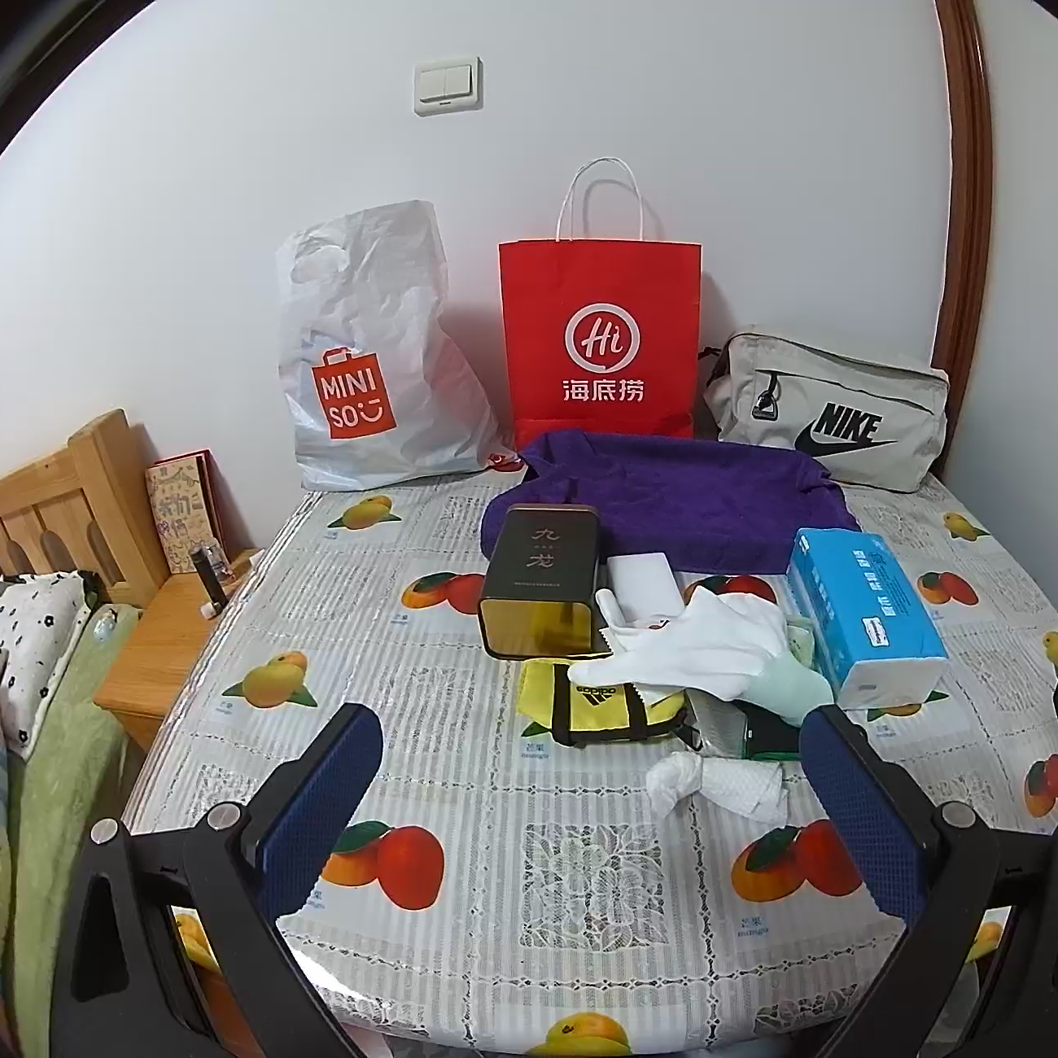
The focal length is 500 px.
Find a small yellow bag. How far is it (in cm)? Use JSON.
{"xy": [575, 714], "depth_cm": 30.1}
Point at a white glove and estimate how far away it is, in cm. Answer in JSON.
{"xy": [724, 648], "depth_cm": 29.0}
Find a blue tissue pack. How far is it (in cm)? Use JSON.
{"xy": [883, 655], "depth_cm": 29.1}
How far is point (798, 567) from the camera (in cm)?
41.0
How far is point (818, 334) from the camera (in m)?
0.559
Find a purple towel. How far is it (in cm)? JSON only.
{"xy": [715, 504], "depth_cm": 53.0}
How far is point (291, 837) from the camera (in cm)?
6.4
